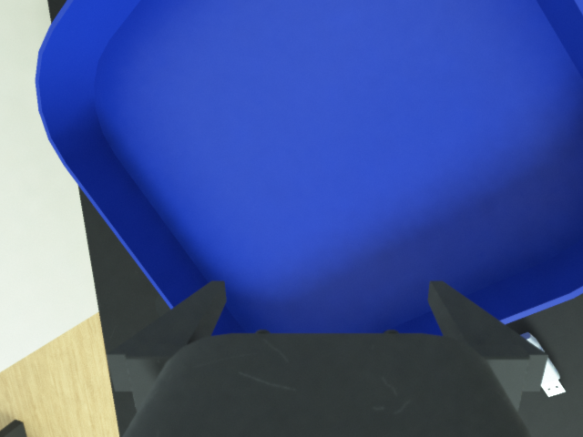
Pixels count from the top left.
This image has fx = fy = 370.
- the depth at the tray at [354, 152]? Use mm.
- Roughly 251 mm from the viewpoint.
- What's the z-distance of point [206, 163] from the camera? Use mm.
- Close to 299 mm.
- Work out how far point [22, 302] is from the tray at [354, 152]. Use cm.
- Around 63.3 cm, point to point.
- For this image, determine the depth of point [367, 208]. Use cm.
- 25.9 cm or so.
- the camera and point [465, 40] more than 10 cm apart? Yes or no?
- yes
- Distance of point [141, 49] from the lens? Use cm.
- 29.0 cm from the camera.
